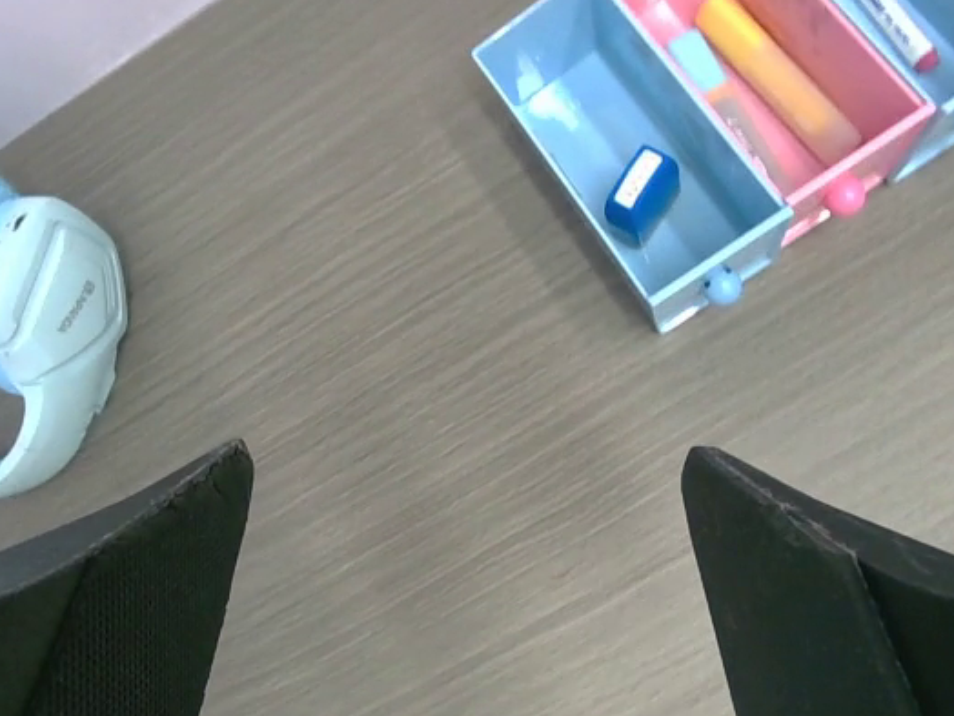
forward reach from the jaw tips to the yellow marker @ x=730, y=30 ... 311 mm
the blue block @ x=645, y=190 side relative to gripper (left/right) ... right
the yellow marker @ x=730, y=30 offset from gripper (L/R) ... 138 mm to the right
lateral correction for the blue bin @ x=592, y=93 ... 66 mm to the right
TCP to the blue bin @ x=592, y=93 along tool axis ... 313 mm
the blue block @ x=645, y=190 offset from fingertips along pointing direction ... 213 mm
